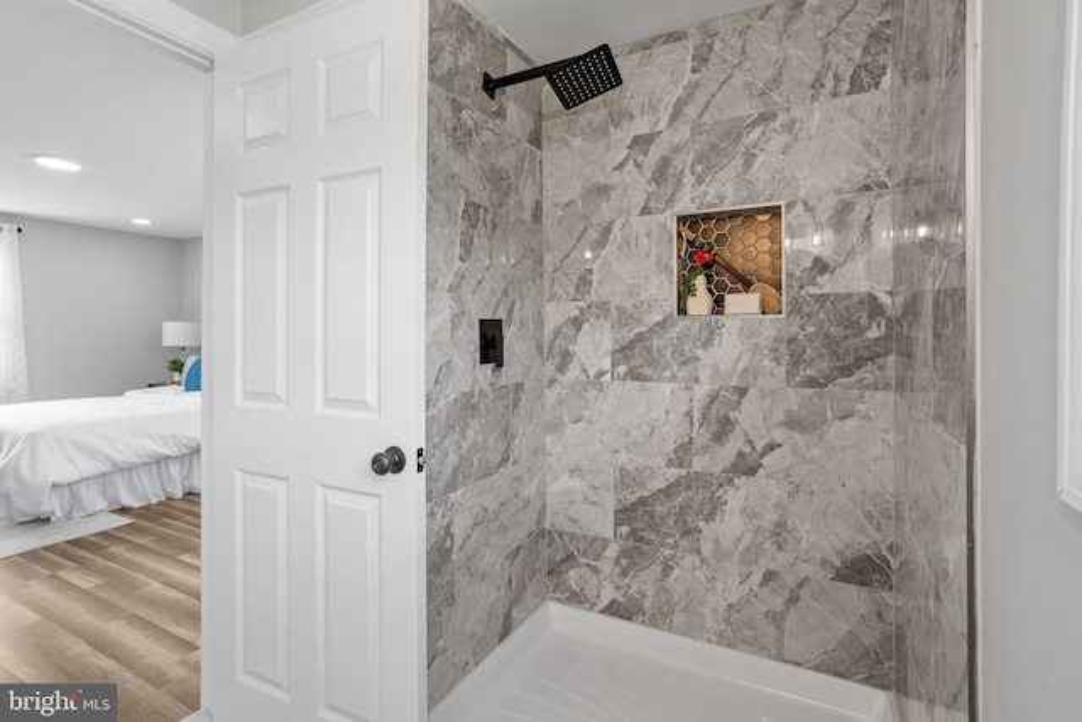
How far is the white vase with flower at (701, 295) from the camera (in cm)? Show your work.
Opposite edges: (701, 275), (701, 315)
True size ≈ 16.0 cm
Size in pixels = 315 - 275 = 40 px
Focal length ≈ 510 px
Depth = focal length × true size / size in pixels = 510 × 16.0 / 40 = 204.0 cm
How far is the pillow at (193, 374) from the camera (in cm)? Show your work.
Opposite edges: (196, 356), (194, 391)
True size ≈ 39.3 cm
Size in pixels = √((196 - 194)² + (391 - 356)²) = 35 px
Depth = focal length × true size / size in pixels = 510 × 39.3 / 35 = 572.7 cm
